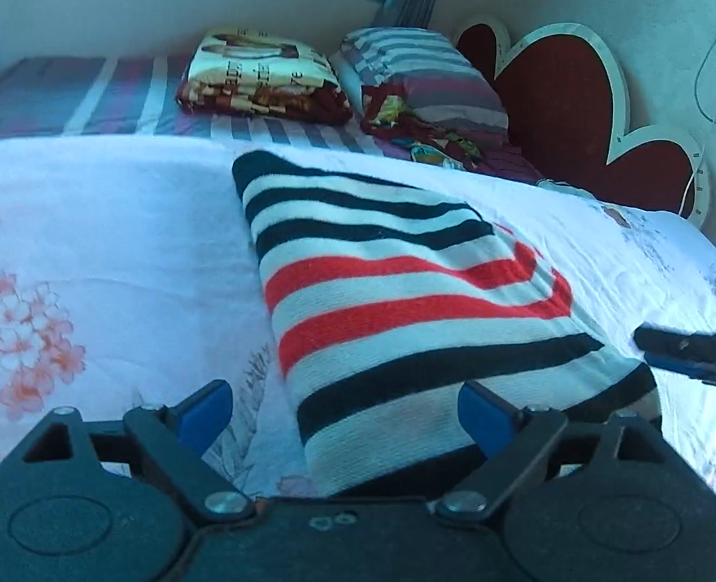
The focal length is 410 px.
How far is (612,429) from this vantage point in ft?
0.264

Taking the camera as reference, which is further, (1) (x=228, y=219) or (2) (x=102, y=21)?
(2) (x=102, y=21)

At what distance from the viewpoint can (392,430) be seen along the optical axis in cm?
15.2

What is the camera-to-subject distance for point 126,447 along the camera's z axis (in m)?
0.082

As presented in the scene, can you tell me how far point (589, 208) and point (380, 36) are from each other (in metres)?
1.205

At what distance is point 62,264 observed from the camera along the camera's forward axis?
0.198m

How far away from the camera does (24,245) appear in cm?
19.4

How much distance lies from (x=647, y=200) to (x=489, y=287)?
46.17 inches

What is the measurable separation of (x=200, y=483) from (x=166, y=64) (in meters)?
1.630

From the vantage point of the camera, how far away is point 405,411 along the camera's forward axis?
15.7cm

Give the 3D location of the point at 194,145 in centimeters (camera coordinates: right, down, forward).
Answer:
(-15.2, -13.7, 33.9)

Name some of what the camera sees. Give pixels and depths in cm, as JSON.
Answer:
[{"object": "sweater", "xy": [412, 312], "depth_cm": 19.5}, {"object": "headboard", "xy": [564, 100], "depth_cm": 125.3}, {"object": "bed", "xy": [85, 247], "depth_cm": 21.4}]

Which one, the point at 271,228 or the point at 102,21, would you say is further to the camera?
the point at 102,21

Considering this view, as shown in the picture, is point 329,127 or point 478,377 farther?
point 329,127

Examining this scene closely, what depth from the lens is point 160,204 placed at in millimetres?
264

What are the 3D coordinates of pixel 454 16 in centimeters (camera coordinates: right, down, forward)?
(47.4, -132.4, 158.5)

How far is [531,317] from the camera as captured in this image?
22.9cm

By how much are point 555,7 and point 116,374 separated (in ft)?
6.214
